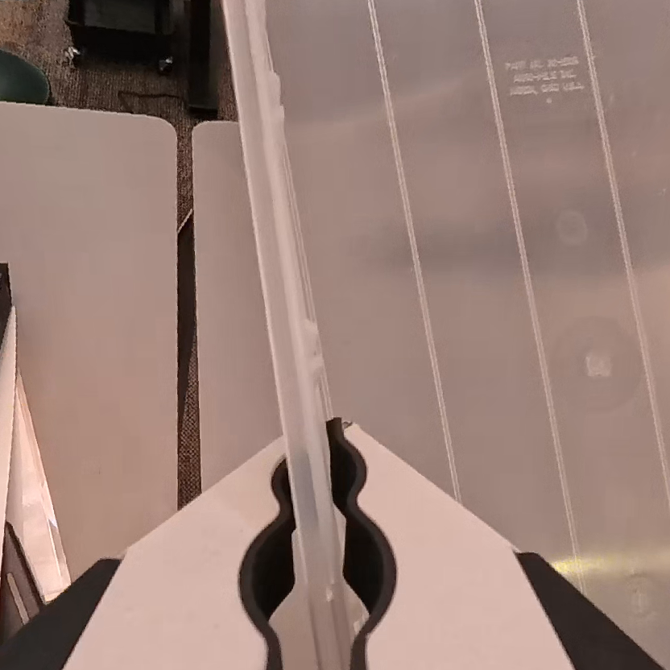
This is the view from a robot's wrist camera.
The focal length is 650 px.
[INFO] camera depth of point (x=323, y=128) (millimeters): 221
[INFO] larger camera distance point (x=650, y=273) or point (x=141, y=118): point (x=141, y=118)
[INFO] point (x=71, y=142) range from camera (millimeters): 573
[INFO] dist point (x=659, y=370) to point (x=323, y=128) (millimeters): 129
